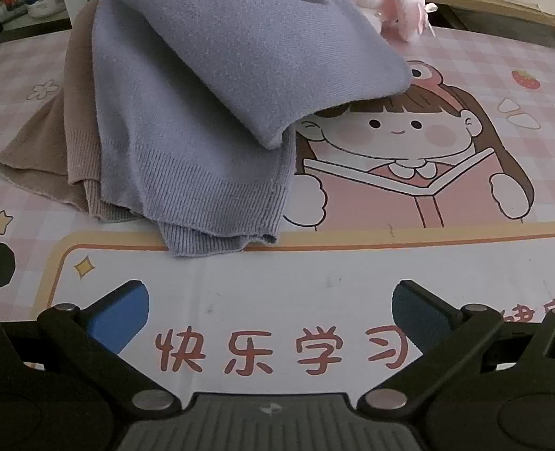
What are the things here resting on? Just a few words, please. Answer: A pink and white cartoon-printed mat
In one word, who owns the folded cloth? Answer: Unknown
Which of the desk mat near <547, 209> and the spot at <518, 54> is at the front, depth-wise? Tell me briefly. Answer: The desk mat near <547, 209> is the nearer one.
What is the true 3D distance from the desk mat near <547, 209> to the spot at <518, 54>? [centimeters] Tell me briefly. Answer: Just about 26.0 cm.
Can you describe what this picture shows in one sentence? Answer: A black gripper with blue-grey pads reaches toward folded greyish-purple and brown fabric lying on a pink and white mat with a cartoon girl and Chinese characters.
